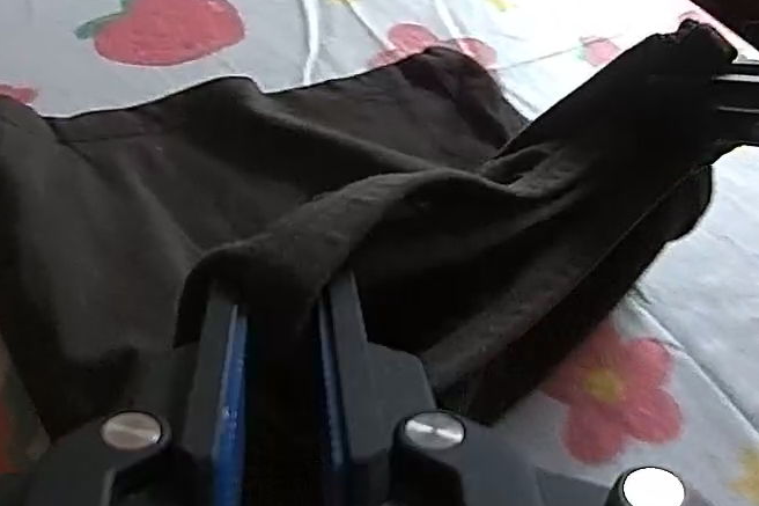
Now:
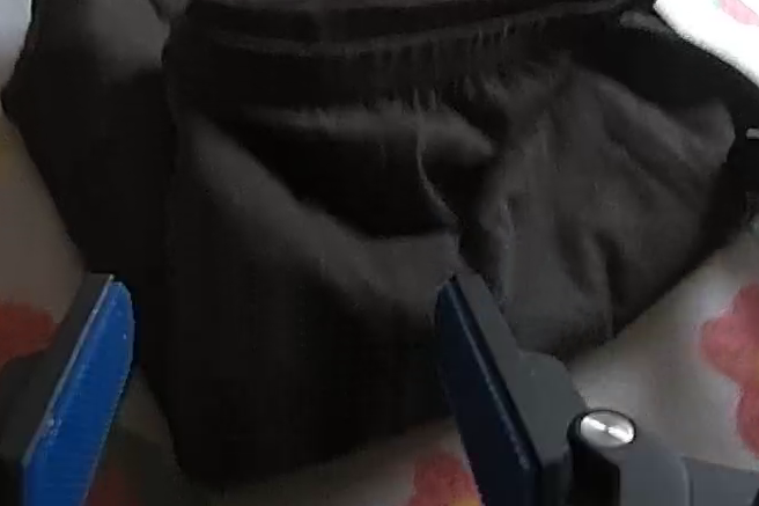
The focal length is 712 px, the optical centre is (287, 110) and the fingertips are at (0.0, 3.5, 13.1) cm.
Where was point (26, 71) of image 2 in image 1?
out of view
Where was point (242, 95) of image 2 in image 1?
[123, 200]
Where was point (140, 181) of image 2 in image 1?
[35, 276]
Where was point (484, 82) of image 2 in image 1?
[334, 166]
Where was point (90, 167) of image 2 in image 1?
[2, 268]
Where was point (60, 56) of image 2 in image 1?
out of view
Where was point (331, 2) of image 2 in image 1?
[193, 117]
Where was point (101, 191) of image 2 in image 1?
[10, 286]
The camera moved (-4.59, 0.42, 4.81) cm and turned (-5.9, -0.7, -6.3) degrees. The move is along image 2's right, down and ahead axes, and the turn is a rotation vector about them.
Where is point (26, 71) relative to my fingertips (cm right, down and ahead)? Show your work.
Same point in image 1: out of view, so can't triangulate
Depth by eye: about 19.5 cm
Right of the camera: about -7.5 cm
Down from the camera: about -1.1 cm
From the fingertips = (right, down, depth) - fingertips = (-7.5, -1.1, 19.5) - (0.0, 3.5, 13.1) = (-7.5, -4.6, 6.4) cm
Would closing now pinch that exact spot? no
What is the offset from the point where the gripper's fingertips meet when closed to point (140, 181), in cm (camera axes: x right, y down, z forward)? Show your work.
Same point in image 1: (35, 276)
Lens distortion: too large to triangulate
Depth by eye: about 16.5 cm
Right of the camera = (x - centre x) * depth / focal length = (140 - 287) * 16.5 / 712 = -3.4 cm
Down from the camera = (y - centre y) * depth / focal length = (181 - 110) * 16.5 / 712 = 1.6 cm
From the fingertips = (right, down, depth) - fingertips = (-3.4, 1.6, 16.5) - (0.0, 3.5, 13.1) = (-3.4, -1.9, 3.4) cm
Would closing now pinch that exact spot? no
